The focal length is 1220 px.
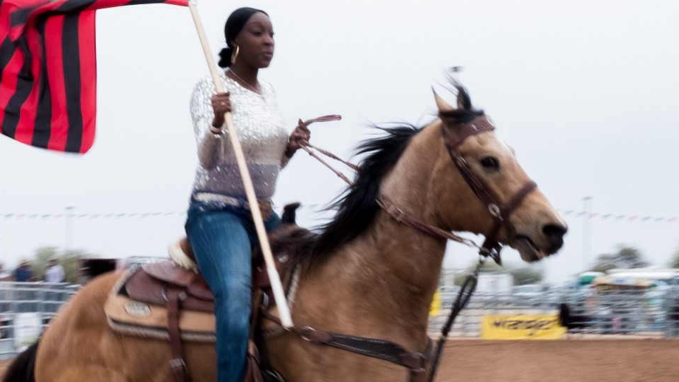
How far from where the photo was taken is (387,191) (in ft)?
15.9

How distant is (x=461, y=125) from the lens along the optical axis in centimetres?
463

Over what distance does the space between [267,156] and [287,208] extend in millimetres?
347

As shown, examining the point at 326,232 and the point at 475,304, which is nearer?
the point at 326,232

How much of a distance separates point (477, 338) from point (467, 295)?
30.2 metres

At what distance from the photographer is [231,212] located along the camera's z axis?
201 inches

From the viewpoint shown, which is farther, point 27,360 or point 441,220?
point 27,360

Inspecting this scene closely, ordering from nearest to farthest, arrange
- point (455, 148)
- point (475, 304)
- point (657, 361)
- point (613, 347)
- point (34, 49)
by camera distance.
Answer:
point (455, 148) → point (34, 49) → point (657, 361) → point (613, 347) → point (475, 304)

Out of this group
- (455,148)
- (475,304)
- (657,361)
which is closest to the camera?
(455,148)

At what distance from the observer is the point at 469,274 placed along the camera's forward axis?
4871mm

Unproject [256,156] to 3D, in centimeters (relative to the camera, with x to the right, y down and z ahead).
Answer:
(-35, -14, 515)

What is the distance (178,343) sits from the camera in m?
5.06

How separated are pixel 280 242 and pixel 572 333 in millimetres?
30957

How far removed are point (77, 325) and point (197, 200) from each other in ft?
3.02

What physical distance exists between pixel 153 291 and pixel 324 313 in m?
0.90

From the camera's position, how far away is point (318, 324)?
15.6ft

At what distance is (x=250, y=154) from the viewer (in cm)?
513

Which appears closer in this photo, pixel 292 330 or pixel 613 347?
pixel 292 330

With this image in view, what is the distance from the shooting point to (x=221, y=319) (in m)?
4.78

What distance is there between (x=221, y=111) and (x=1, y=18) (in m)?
1.65

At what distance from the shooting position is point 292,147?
528 centimetres

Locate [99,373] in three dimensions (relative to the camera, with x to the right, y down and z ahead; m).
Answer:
(-1.07, 0.81, 5.37)

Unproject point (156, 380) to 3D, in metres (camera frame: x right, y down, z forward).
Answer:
(-0.78, 0.81, 5.21)
